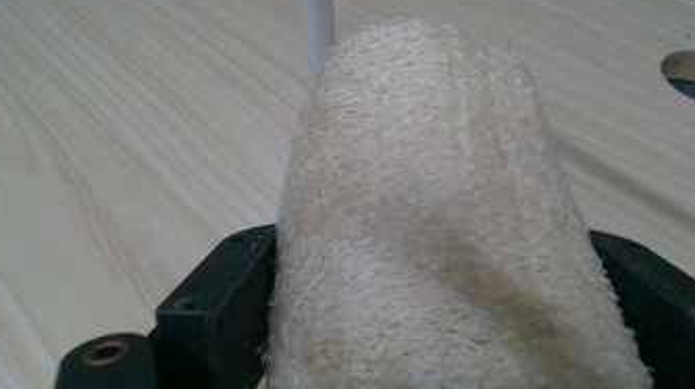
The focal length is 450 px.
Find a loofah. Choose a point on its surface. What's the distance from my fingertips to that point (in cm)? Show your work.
Where the fingertips would meet: pixel (418, 248), depth ≈ 11.2 cm
Loofah: pixel (442, 275), depth ≈ 6.8 cm
Ahead = object depth − fingertip depth = 6.8 − 11.2 = -4.4 cm
Right of the fingertips ≈ 0.0 cm
Down from the fingertips ≈ 0.1 cm
Straight-line distance = √(ahead² + right² + down²) = √((-4.4)² + 0.0² + 0.1²) = 4.4 cm
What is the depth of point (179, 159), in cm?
18.3
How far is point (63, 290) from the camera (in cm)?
14.7
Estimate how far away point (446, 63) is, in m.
0.093
